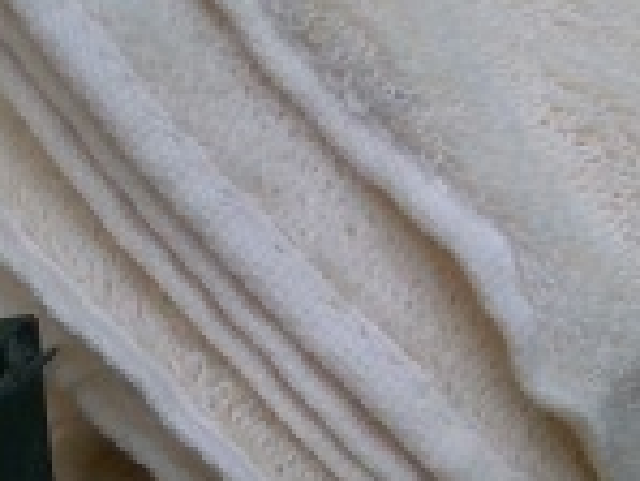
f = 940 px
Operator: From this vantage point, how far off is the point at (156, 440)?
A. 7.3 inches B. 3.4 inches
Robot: B.
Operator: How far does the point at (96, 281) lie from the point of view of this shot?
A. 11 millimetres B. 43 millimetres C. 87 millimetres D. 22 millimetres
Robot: C.
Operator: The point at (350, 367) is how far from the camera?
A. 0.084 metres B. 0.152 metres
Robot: A.
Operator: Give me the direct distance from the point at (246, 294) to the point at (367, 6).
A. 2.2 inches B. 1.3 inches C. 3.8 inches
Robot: B.
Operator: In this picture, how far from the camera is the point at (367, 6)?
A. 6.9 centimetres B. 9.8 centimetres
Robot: B.
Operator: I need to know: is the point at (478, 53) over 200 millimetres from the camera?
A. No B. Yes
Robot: A.
